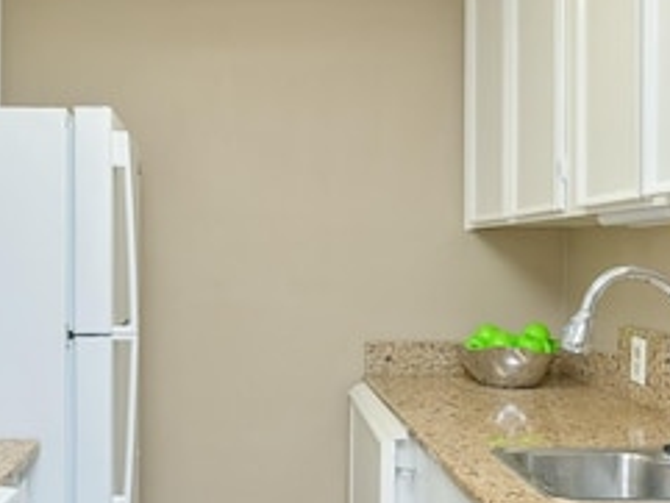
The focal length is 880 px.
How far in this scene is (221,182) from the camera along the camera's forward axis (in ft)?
9.17

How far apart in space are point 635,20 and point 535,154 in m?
0.60

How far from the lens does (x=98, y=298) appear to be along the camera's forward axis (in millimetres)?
1842

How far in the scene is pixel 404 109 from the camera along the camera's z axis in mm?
2878

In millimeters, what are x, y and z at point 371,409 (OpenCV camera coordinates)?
(90, 427, 2373)

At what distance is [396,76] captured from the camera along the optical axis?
113 inches

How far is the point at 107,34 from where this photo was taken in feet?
9.03

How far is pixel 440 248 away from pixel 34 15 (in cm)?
148

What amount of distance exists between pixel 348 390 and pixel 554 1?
1327mm

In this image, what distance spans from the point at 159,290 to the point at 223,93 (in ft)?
2.16

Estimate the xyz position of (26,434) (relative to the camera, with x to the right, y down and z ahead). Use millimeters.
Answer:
(-655, 388, 1801)

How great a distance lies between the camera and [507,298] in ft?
9.52

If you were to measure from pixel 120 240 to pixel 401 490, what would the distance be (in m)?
0.87

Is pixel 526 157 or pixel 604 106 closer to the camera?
pixel 604 106

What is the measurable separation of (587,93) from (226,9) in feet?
4.36

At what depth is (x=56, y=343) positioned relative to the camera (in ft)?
5.95

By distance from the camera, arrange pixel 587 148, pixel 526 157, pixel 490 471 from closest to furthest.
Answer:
1. pixel 490 471
2. pixel 587 148
3. pixel 526 157

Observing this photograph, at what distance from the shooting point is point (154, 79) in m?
2.77

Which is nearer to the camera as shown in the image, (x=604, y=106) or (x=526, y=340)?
(x=604, y=106)

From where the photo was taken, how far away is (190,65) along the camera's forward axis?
2.79m

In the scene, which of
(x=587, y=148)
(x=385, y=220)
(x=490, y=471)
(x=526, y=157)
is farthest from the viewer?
(x=385, y=220)

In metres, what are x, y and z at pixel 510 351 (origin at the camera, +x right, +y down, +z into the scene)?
(0.49, 0.29, 2.58)

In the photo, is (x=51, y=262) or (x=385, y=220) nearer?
(x=51, y=262)
